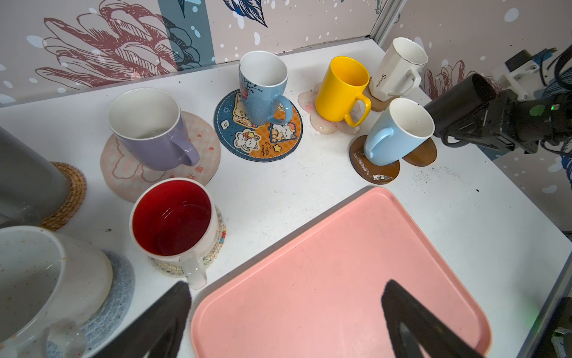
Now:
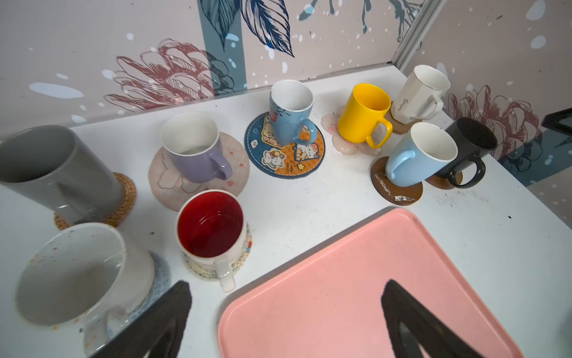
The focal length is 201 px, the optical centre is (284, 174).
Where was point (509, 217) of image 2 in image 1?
[477, 190]
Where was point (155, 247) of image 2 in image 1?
[114, 245]
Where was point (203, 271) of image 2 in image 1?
[171, 268]
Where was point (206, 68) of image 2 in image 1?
[165, 37]
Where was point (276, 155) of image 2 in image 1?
[250, 136]
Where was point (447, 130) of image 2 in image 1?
[424, 106]
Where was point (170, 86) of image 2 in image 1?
[121, 58]
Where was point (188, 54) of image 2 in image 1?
[139, 18]
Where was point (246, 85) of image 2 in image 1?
[214, 58]
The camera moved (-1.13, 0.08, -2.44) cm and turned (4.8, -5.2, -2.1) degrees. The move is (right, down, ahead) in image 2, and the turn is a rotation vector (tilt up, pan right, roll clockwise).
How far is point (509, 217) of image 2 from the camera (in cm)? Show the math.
Same point in image 1: (477, 190)
Lens distortion: small
Without the rotation = (477, 190) rotated by (-4.8, 5.2, 2.1) degrees = (517, 218)
Disparity in x = 517 - 509 = 8 px, too small to triangulate
Depth ≈ 43.2 cm
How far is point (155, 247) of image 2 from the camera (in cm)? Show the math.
Same point in image 1: (114, 245)
Lens distortion: small
Without the rotation = (114, 245) rotated by (-4.8, 5.2, 2.1) degrees = (136, 253)
Disparity in x = 136 - 155 = -19 px
Pixels from centre = 136 - 284 = -148 px
Depth = (focal length × move right - pixels from centre × move ahead) / disparity = (201 × (-1.13) - (-148) × (-2.44)) / (-19) = (-227.13 - 361.12) / (-19) = -588.25 / (-19) = 31.0 cm
